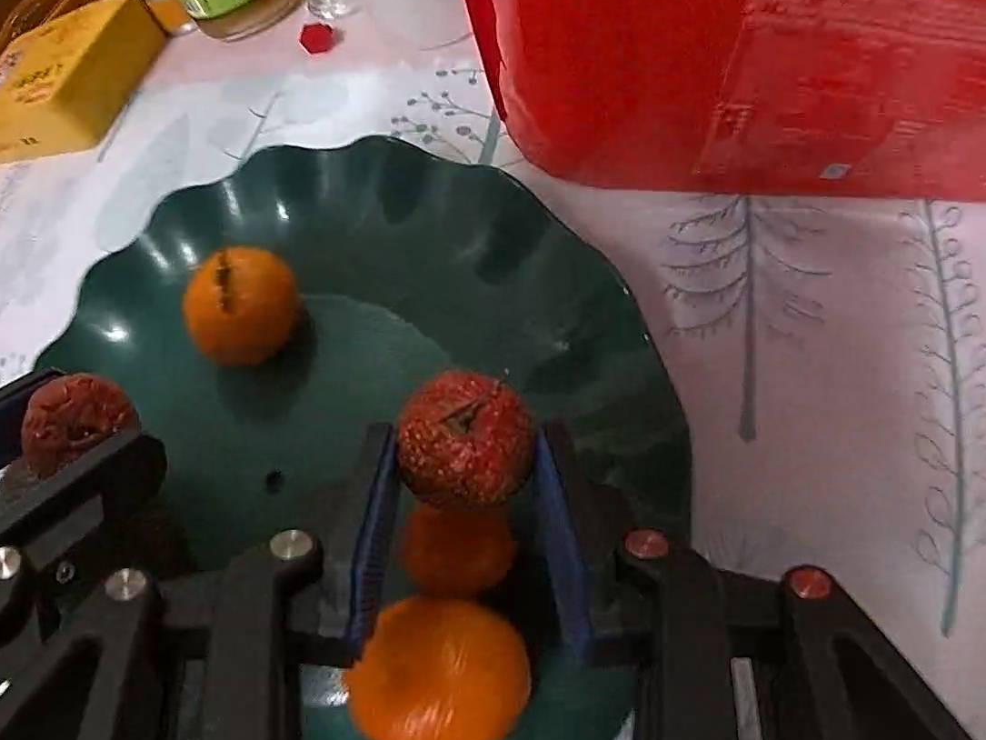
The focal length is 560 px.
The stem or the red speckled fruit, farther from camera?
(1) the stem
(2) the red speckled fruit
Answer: (1)
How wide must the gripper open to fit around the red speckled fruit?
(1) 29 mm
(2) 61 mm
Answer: (1)
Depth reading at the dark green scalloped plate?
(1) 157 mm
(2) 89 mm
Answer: (1)
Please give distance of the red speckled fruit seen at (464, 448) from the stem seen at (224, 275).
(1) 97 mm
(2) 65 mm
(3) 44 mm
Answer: (1)
